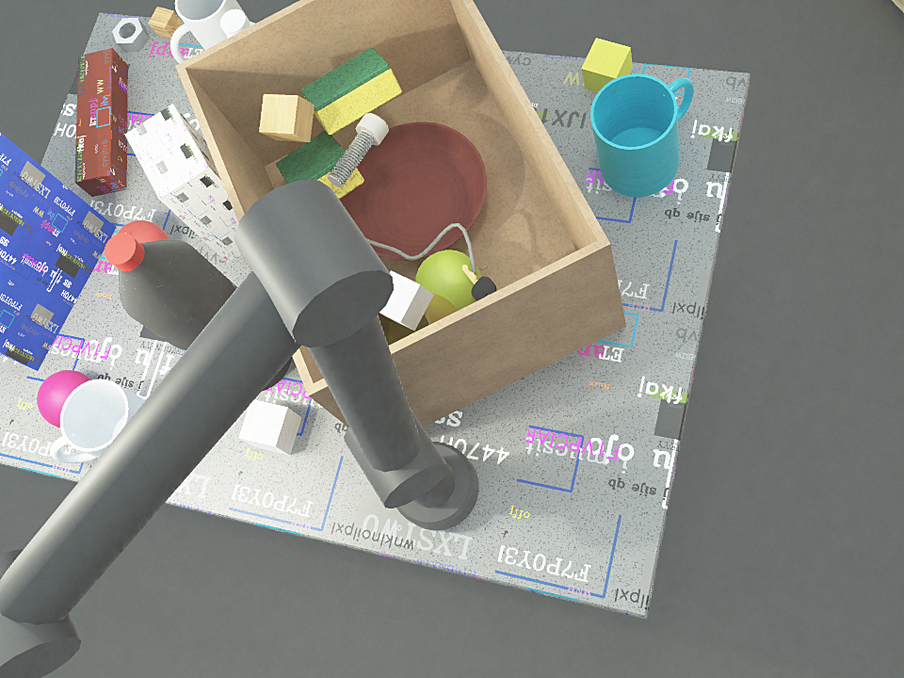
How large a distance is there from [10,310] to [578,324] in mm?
641

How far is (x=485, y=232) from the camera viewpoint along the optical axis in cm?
120.3

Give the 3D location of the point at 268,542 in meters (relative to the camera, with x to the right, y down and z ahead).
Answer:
(-0.333, 0.370, 1.925)

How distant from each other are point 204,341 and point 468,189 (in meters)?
0.623

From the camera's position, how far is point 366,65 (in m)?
1.140

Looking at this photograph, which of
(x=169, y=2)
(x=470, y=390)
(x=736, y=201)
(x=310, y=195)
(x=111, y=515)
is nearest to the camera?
(x=310, y=195)

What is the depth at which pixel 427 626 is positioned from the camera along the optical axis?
181.5 centimetres

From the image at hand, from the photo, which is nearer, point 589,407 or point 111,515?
point 111,515

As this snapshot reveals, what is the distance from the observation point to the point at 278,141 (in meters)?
1.265

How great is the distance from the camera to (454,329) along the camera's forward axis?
952 millimetres

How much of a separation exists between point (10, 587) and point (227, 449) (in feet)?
1.568

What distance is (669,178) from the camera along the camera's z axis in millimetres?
1167

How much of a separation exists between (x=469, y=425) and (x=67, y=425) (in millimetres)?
430

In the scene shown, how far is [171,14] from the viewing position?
54.11 inches

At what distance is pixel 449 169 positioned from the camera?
1230mm

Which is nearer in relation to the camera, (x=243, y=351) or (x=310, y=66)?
(x=243, y=351)

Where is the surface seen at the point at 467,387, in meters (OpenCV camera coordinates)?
(0.016, 0.050, 1.096)
